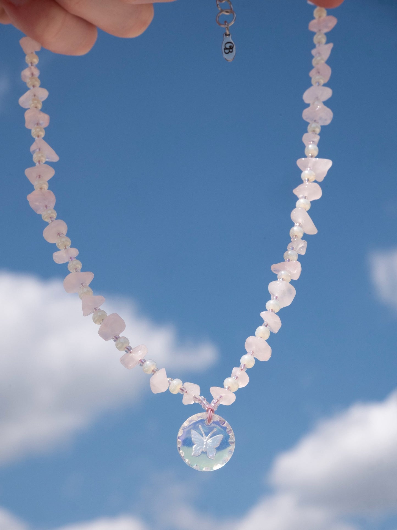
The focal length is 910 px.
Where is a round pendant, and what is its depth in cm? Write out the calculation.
Position in the image: (206, 442)
Opposite edges: (181, 426), (230, 458)
Span in pixels = √((230 − 181)² + (458 − 426)²) = 59 px
True span ≈ 2.1 cm
Distance from the camera = focal length × true span / span in pixels = 910 × 2.1 / 59 = 32.4 cm
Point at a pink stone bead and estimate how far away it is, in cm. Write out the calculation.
Position in the image: (315, 166)
Opposite edges: (296, 162), (328, 169)
Span in pixels = √((328 − 296)² + (169 − 162)²) = 33 px
True span ≈ 1.3 cm
Distance from the camera = focal length × true span / span in pixels = 910 × 1.3 / 33 = 35.8 cm
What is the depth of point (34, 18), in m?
0.320
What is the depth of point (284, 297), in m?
0.347
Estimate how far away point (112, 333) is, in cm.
34.6
